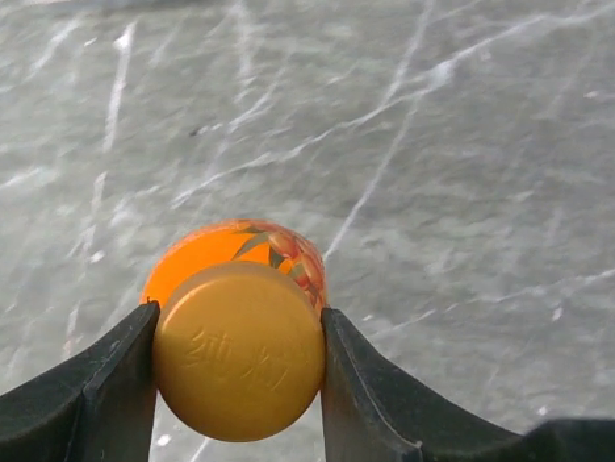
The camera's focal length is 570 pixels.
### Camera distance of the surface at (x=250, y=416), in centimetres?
13 centimetres

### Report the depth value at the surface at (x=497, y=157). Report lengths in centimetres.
41 centimetres

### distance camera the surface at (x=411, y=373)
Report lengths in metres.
0.40 metres

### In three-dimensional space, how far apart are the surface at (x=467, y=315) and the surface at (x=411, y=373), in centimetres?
6 centimetres

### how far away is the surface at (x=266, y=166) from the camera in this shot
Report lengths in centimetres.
41 centimetres

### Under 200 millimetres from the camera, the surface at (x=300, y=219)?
No

